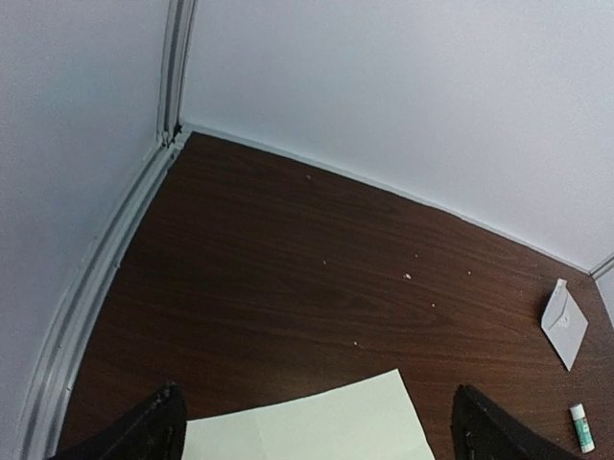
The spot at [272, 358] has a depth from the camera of 309 mm.
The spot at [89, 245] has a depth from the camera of 310 mm.
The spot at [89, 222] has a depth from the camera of 317 mm.
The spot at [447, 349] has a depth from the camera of 390 mm.
